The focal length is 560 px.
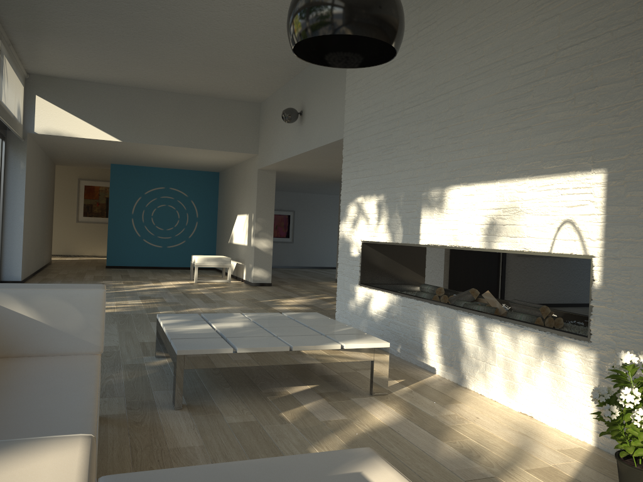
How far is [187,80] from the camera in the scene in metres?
8.03

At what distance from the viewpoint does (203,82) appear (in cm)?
810

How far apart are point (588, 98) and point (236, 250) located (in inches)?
331

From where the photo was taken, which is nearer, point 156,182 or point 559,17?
point 559,17

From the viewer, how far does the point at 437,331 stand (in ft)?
12.5

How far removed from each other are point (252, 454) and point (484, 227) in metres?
1.93

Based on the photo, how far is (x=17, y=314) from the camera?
7.45 feet

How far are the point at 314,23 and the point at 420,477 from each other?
175 cm

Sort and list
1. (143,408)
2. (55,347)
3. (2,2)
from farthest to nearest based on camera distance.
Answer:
(2,2), (143,408), (55,347)

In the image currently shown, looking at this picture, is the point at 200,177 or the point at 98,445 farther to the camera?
the point at 200,177

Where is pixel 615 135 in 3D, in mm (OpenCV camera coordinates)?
(1344, -451, 2544)

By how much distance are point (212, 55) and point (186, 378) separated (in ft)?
15.1

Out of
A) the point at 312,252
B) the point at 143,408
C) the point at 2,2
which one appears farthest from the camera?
the point at 312,252

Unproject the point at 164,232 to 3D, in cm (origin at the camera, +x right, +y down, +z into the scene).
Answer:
(-340, -3, 1208)

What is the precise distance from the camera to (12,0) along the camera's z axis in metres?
5.37

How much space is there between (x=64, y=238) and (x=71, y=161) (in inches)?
157

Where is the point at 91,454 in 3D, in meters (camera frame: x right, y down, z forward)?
(-0.28, 0.27, 0.68)

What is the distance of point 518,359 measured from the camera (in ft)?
10.1

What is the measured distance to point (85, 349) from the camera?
237 cm

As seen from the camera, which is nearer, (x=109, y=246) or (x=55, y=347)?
(x=55, y=347)

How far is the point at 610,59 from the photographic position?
2.58 meters

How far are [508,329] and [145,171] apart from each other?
10179mm

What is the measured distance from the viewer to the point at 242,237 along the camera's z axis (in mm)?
10102
